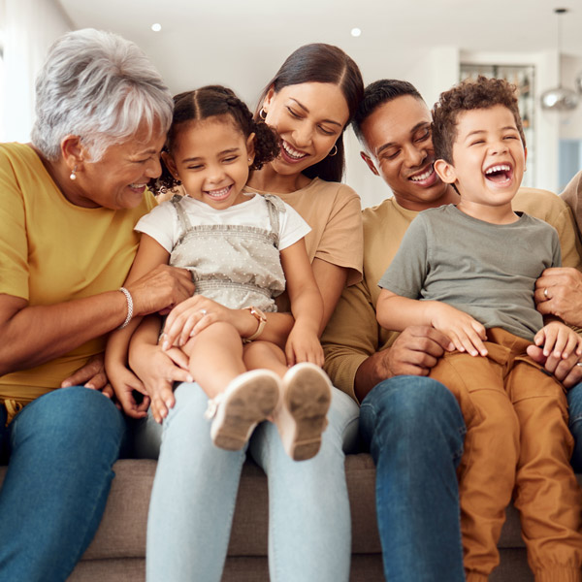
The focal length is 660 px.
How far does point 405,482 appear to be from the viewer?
1105mm

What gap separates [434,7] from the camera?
6.05m

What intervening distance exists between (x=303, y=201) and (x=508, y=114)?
0.59 m

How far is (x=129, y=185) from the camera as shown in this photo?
4.77 ft

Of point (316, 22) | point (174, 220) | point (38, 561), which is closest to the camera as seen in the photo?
point (38, 561)

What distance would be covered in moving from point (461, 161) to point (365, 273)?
413mm

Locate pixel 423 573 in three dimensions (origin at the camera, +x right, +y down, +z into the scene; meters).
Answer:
(0.21, 0.44, 1.03)

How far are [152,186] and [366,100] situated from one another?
728 millimetres

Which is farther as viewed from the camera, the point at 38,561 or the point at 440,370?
the point at 440,370

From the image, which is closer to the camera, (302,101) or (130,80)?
(130,80)

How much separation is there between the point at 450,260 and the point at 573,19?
603 centimetres

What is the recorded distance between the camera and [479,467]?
4.00 ft

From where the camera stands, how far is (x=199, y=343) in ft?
4.10

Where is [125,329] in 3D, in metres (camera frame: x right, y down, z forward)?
(-0.36, 0.08, 1.43)

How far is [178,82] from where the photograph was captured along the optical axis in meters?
7.80

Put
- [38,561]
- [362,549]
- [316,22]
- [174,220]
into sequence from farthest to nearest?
[316,22] → [174,220] → [362,549] → [38,561]

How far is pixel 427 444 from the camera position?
1.14m

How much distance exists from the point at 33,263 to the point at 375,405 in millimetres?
757

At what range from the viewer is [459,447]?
121cm

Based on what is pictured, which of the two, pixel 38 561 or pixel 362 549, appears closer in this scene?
pixel 38 561

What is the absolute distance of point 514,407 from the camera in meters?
1.36

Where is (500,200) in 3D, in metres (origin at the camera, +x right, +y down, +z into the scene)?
(0.49, -0.21, 1.56)

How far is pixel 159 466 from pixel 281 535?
0.79 ft
